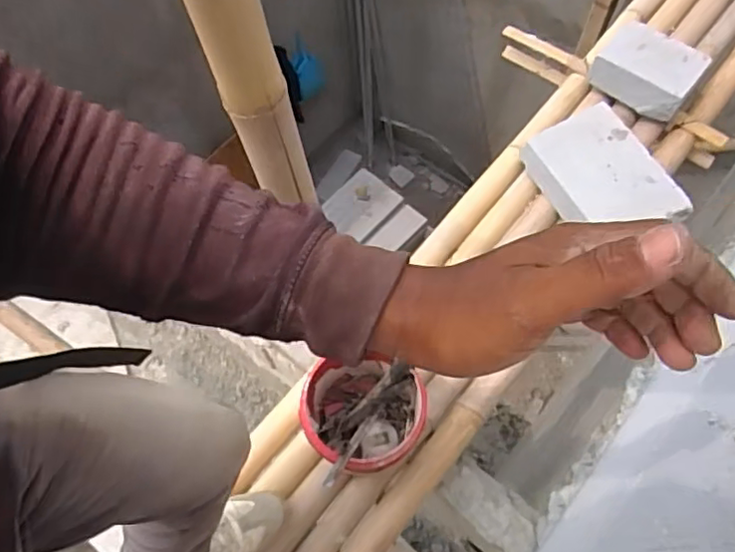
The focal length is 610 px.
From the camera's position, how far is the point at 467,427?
3.538 ft

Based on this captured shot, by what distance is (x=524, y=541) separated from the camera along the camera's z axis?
3.532 feet

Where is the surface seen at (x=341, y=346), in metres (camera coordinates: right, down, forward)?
(-0.013, 0.034, 0.295)

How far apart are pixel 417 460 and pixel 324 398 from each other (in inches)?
7.92

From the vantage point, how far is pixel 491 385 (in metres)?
1.087

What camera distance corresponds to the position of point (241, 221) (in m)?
0.295

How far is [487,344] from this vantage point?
0.259m

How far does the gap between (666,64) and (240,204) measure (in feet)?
4.120

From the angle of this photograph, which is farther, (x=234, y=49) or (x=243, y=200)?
(x=234, y=49)

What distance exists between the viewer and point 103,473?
553 millimetres

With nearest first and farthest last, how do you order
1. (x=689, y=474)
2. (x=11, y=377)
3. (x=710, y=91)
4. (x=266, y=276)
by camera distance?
(x=266, y=276), (x=11, y=377), (x=689, y=474), (x=710, y=91)

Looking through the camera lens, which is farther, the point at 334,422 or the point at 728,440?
the point at 334,422

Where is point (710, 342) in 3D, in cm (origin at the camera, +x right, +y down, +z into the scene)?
(15.9, 3.1, 28.5)

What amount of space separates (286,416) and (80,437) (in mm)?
596

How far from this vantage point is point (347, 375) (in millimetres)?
1101

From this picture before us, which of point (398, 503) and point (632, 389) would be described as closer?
point (398, 503)

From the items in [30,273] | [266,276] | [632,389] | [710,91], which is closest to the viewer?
[266,276]

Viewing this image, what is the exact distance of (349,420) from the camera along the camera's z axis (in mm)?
1034

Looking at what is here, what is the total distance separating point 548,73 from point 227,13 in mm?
1136

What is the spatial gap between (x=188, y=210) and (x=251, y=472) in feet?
2.898

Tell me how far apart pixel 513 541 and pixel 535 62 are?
1.062 m

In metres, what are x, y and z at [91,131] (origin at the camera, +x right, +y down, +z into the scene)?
(-0.135, -0.071, 0.299)

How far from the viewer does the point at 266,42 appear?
1.717 ft
